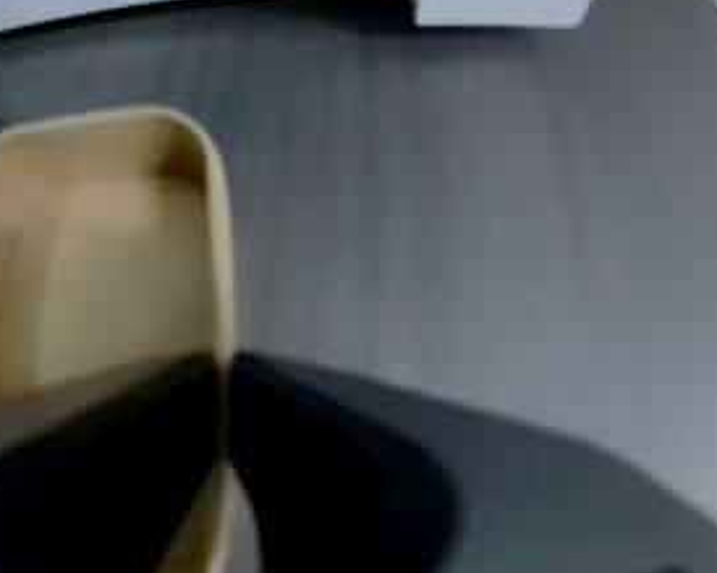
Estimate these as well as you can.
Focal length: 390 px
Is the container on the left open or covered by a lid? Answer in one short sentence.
It is open, with no lid over the part in view.
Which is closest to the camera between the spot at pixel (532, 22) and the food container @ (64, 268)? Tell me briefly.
Closer: the food container @ (64, 268)
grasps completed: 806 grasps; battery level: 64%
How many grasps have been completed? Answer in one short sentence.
806 grasps have been completed.
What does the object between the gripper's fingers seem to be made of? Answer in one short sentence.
It seems to be made of plastic, though the blur makes it hard to be certain.
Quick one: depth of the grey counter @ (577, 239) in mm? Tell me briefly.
Looks like 154 millimetres.
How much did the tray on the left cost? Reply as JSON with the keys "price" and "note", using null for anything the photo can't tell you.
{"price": null, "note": "The photo can't show what the tray cost."}
